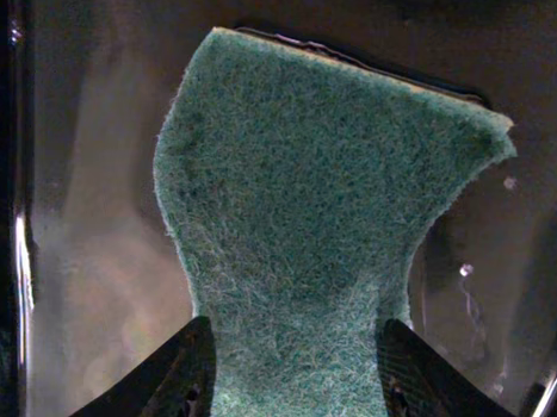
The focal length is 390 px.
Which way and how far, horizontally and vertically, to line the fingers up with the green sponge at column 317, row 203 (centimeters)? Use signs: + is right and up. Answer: (0.7, 2.7)
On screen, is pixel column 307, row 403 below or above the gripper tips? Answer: below
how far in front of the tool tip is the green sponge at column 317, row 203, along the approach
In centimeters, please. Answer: 2.2
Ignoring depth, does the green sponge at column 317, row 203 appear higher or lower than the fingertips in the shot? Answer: higher
